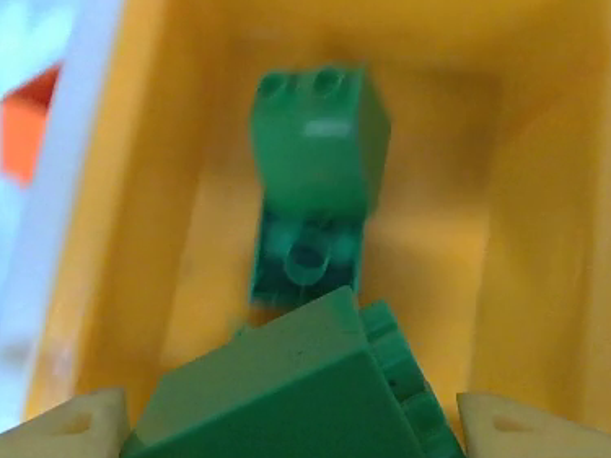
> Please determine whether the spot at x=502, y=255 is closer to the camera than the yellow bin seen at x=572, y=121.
no
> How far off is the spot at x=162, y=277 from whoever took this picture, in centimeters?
18.7
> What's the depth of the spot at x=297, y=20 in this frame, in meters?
0.198
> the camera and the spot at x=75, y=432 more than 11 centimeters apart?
no
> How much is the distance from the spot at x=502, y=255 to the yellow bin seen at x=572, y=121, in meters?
0.052
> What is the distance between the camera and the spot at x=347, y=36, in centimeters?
20.3
